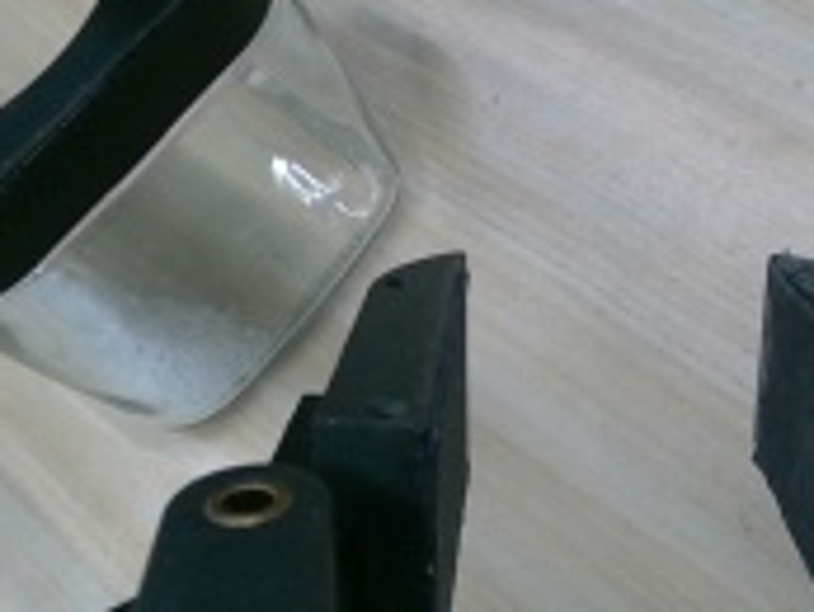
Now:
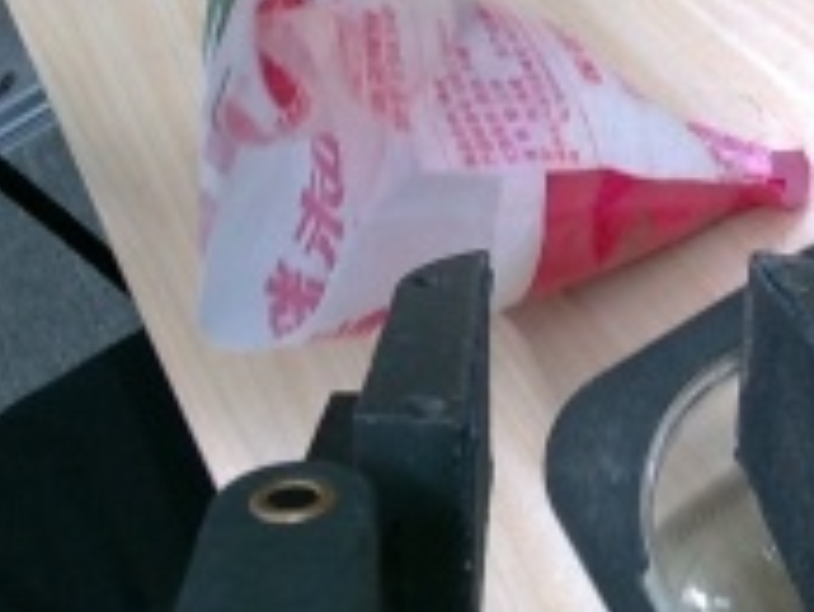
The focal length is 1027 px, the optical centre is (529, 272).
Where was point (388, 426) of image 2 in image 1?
on the gripper
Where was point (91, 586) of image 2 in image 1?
out of view
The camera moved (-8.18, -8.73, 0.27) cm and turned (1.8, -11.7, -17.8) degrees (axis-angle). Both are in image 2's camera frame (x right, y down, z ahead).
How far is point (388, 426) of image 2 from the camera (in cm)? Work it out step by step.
Match in image 1: it moves with the camera, so can't triangulate
Depth by eye ~ 7.6 cm
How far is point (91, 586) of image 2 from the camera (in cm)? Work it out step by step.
Match in image 1: out of view, so can't triangulate
Depth by eye ~ 35.4 cm
